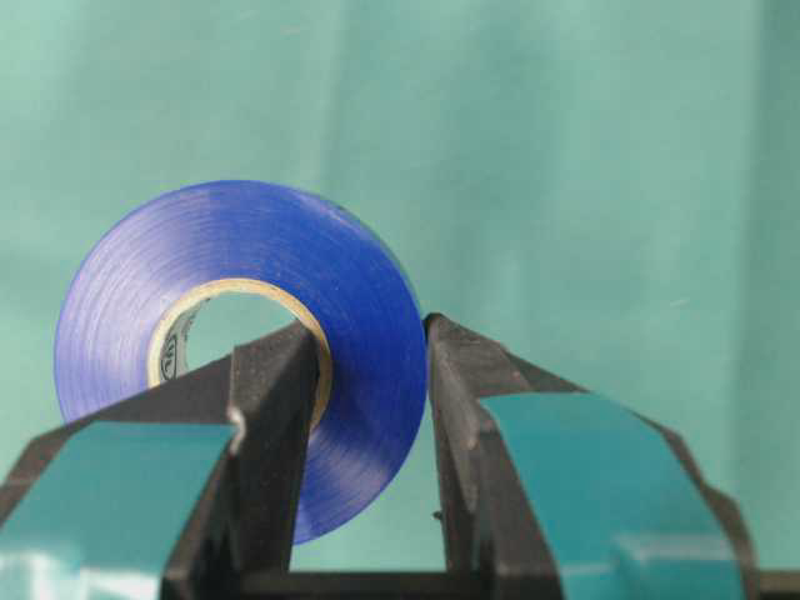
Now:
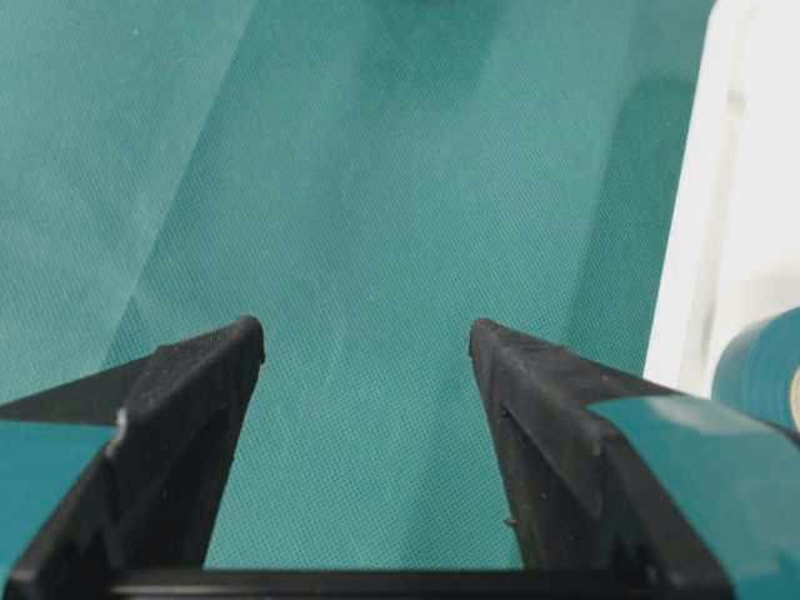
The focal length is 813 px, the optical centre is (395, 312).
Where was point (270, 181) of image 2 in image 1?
[410, 125]
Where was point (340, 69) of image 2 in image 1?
out of view
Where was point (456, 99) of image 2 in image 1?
out of view
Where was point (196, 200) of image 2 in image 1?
[344, 164]
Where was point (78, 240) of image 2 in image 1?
hidden
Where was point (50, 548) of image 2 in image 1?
on the gripper
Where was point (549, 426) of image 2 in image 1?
on the gripper
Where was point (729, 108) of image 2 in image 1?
out of view
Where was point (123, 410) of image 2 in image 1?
on the gripper
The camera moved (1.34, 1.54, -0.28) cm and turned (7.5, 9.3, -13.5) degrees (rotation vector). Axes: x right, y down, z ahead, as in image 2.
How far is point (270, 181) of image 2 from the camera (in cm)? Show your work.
Match in image 1: (410, 125)
Lens distortion: small
Without the rotation = (410, 125) rotated by (-7.5, -9.3, 13.5) degrees = (310, 226)
Parallax in y = 226 - 181 = 45 px
Pixels from centre = 226 - 312 = -86 px
Depth = (focal length * move down - pixels from centre * move ahead) / parallax = (813 * 1.54 - (-86) * (-0.28)) / 45 = (1252.02 - 24.08) / 45 = 1227.94 / 45 = 27.3 cm
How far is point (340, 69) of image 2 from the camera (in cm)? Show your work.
Match in image 1: out of view, so can't triangulate
Estimated depth ~ 29.1 cm
